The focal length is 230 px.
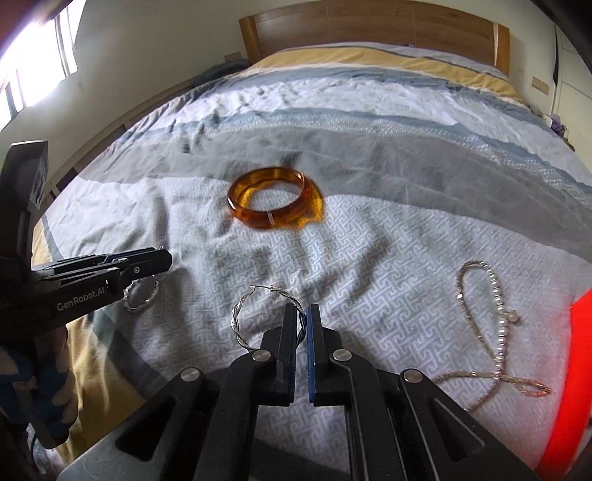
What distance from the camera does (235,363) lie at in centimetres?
7.4

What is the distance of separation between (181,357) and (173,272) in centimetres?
7.3

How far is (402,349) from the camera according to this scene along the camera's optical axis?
0.345ft

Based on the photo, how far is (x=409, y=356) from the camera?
0.335 feet

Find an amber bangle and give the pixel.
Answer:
(268, 204)

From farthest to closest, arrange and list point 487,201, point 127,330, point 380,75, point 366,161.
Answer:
point 380,75
point 366,161
point 487,201
point 127,330

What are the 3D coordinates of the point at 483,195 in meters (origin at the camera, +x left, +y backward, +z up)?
(-0.174, -0.161, 0.054)

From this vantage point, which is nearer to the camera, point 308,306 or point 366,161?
point 308,306

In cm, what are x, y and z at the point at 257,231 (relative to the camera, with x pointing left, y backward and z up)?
(3.4, -17.7, 1.7)

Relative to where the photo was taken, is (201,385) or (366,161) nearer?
(201,385)

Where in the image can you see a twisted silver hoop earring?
[241,318]

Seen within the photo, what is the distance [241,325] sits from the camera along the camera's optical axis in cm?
13.1

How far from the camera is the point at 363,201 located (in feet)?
0.576

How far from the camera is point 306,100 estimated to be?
16.03 inches

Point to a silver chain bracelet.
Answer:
(492, 326)

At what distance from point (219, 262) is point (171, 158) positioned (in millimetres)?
281

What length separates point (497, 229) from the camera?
13.5 centimetres

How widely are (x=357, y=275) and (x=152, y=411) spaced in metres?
0.127

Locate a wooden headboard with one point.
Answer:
(370, 33)

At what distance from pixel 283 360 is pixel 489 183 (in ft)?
0.822

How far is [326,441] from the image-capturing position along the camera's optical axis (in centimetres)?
8.4
